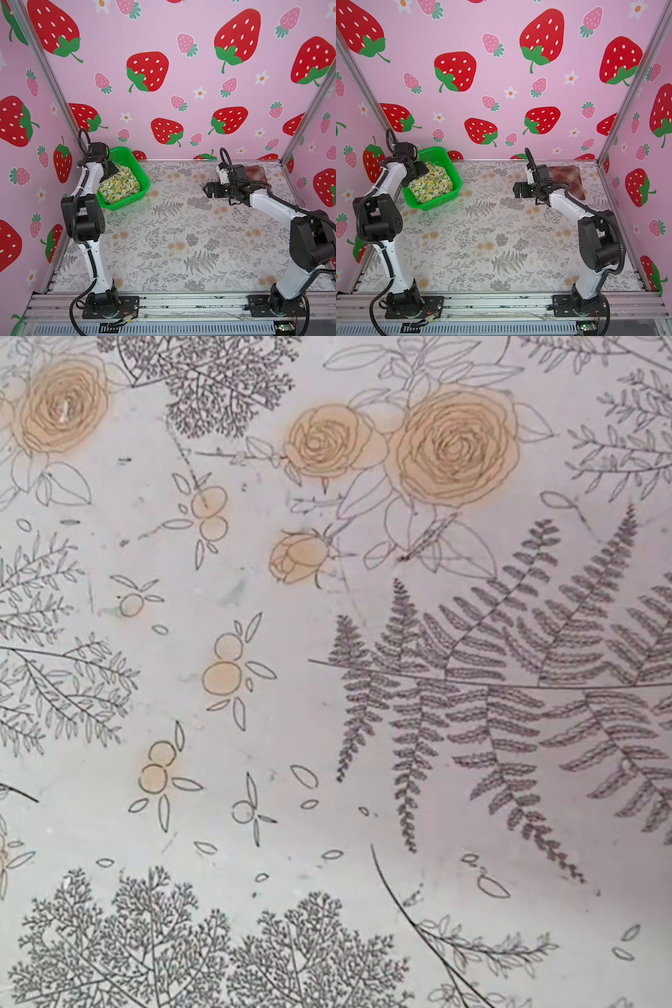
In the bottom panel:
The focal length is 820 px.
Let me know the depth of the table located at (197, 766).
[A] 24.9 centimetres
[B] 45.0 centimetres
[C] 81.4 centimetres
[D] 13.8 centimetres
[A] 24.9 centimetres
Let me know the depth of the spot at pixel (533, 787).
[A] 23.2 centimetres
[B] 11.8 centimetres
[A] 23.2 centimetres
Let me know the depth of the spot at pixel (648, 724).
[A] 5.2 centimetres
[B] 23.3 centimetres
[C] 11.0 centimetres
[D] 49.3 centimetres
[B] 23.3 centimetres
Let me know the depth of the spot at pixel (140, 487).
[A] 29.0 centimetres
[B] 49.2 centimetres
[A] 29.0 centimetres
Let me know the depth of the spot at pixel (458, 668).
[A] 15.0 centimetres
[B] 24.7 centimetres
[B] 24.7 centimetres
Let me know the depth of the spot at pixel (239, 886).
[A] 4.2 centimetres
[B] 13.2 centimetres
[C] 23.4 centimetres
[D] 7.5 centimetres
[C] 23.4 centimetres
